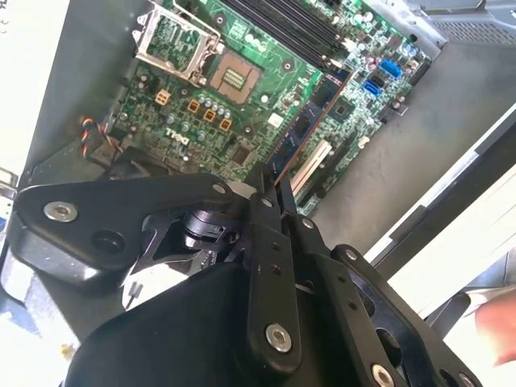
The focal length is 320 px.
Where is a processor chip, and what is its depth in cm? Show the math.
Position in the image: (235, 76)
Opposite edges: (217, 67), (252, 88)
Span in pixels = sqrt((252 - 217)**2 + (88 - 67)**2) = 41 px
True span ~ 4.0 cm
Depth = focal length * true span / span in pixels = 320 * 4.0 / 41 = 31.2 cm
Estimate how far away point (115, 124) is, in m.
0.34
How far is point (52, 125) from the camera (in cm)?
21.3
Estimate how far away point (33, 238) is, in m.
0.06
